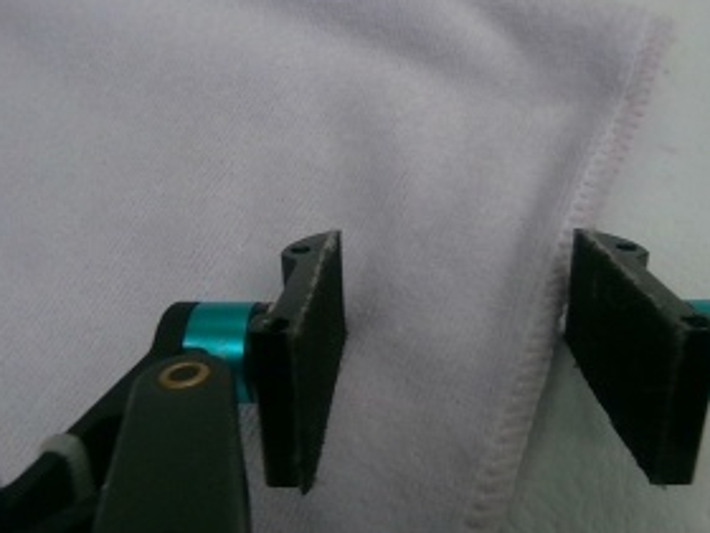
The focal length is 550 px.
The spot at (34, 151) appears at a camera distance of 0.143 metres.
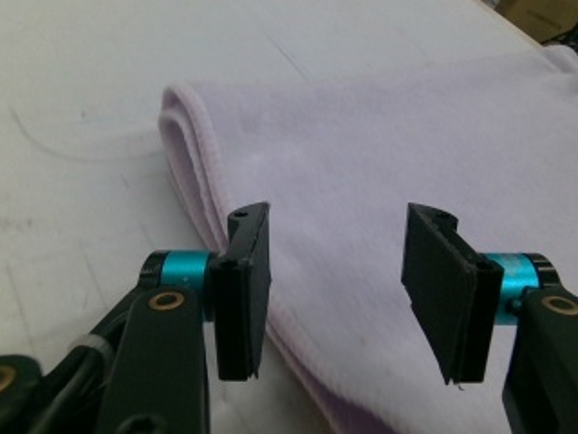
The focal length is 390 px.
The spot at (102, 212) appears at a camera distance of 0.136 metres.
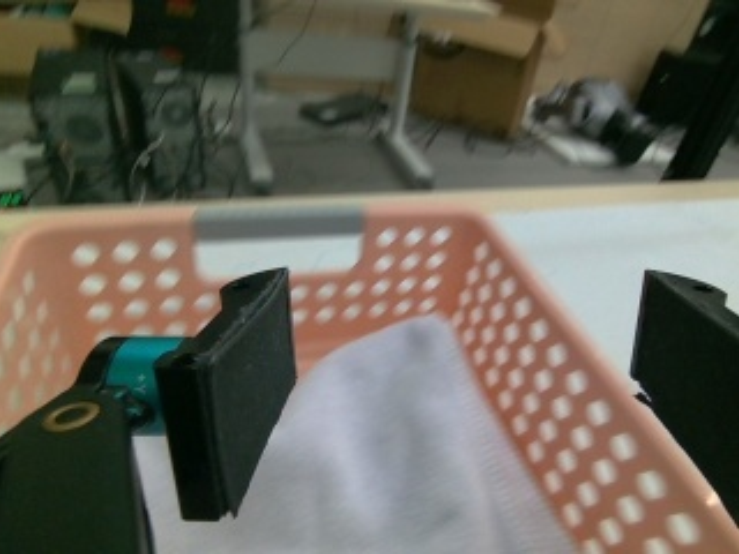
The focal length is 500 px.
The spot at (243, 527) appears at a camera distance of 0.208 metres.
